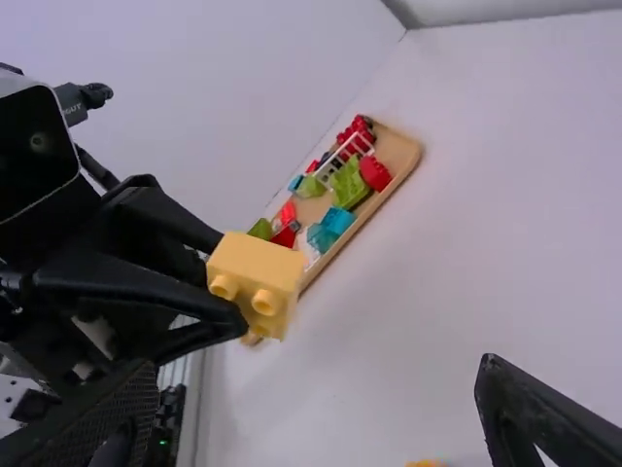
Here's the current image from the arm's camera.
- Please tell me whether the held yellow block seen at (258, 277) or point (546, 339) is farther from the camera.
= point (546, 339)
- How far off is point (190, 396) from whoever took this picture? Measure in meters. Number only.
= 0.549
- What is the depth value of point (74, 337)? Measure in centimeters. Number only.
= 17.0
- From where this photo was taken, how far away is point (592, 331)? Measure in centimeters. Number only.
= 22.5
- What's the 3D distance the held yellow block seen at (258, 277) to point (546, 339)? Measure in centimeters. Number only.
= 20.9
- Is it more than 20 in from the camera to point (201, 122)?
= Yes
